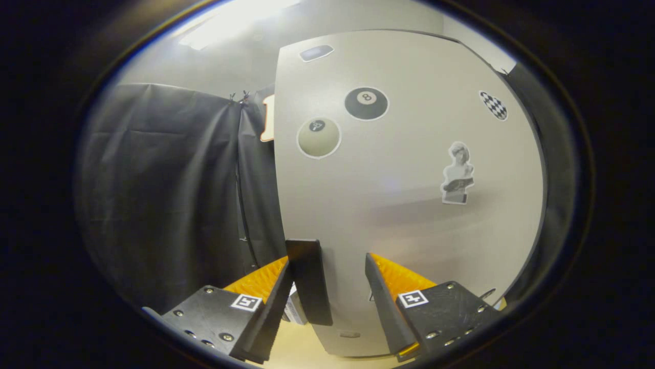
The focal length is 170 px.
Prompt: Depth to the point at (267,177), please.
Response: Approximately 79.6 cm.

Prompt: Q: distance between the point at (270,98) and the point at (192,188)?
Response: Approximately 71.9 cm.

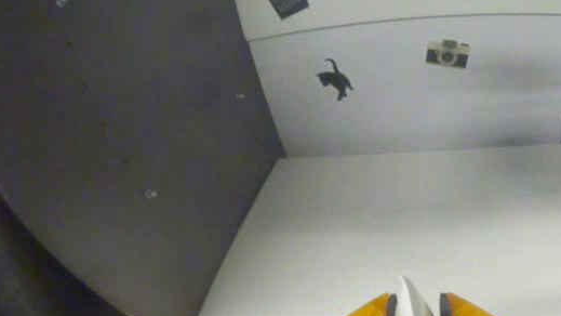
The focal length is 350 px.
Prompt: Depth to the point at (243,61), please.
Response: Approximately 40.3 cm.

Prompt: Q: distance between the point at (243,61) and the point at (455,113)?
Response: Approximately 25.6 cm.

